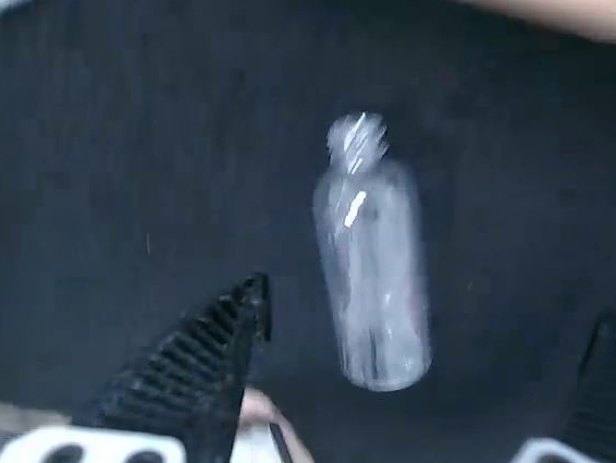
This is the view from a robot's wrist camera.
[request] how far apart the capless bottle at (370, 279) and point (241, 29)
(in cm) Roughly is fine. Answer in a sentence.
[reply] The straight-line distance between the capless bottle at (370, 279) and point (241, 29) is 12 centimeters.
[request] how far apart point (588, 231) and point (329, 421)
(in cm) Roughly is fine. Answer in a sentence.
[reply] The straight-line distance between point (588, 231) and point (329, 421) is 16 centimeters.
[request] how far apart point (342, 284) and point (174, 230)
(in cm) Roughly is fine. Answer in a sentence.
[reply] The straight-line distance between point (342, 284) and point (174, 230) is 8 centimeters.
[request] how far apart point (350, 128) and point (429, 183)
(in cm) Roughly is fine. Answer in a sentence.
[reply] The straight-line distance between point (350, 128) and point (429, 183) is 4 centimeters.
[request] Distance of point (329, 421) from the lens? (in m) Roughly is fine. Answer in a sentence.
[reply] Point (329, 421) appears at a camera distance of 0.27 meters.
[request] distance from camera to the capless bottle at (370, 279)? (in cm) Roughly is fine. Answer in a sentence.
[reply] Seen from the camera, the capless bottle at (370, 279) lies at a depth of 23 centimeters.
